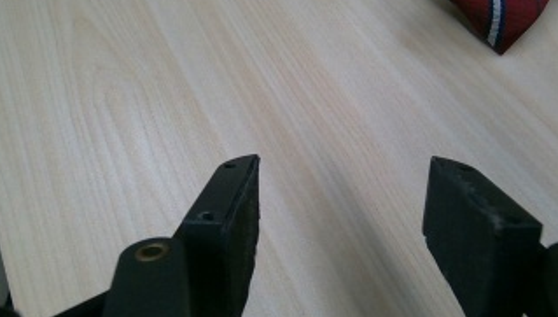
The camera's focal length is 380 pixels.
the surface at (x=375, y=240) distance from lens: 14.6 cm
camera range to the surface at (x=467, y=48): 16.2 cm
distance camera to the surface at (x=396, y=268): 14.1 cm
